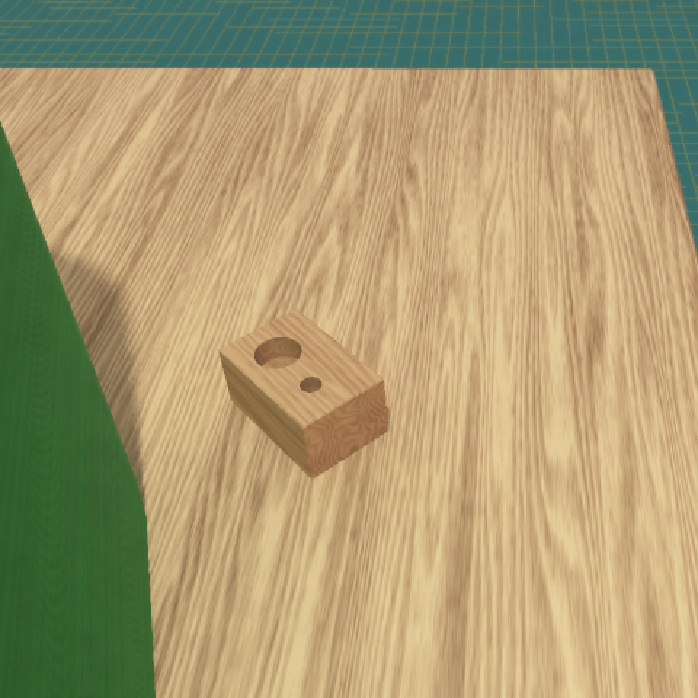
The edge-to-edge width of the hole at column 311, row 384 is 0.4 in.
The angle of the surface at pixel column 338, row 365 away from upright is 90 degrees.
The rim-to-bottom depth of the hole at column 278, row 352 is 0.4 in.
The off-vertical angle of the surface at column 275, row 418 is 0 degrees.
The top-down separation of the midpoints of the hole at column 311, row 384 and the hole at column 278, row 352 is 1.0 in.
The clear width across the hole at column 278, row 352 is 0.8 in.
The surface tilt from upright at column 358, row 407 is 0 degrees.
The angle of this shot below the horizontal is 41 degrees.
